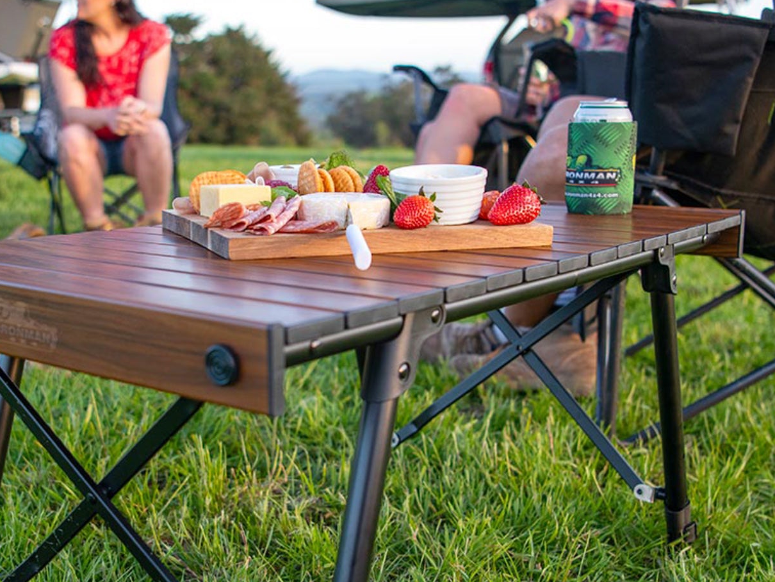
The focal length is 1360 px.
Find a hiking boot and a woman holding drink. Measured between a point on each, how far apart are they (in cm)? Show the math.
Hiking boot: at (551, 354), depth ≈ 295.0 cm
Woman holding drink: at (472, 106), depth ≈ 355.9 cm
Offset in the image plane ≈ 67.3 cm
Depth offset = 355.9 − 295.0 = 60.9 cm
Straight-line distance = √(offset in the image plane² + depth offset²) = √(67.3² + 60.9²) = 90.8 cm
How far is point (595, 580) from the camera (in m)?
2.304
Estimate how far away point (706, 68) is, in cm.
251.7
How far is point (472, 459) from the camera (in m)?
2.578
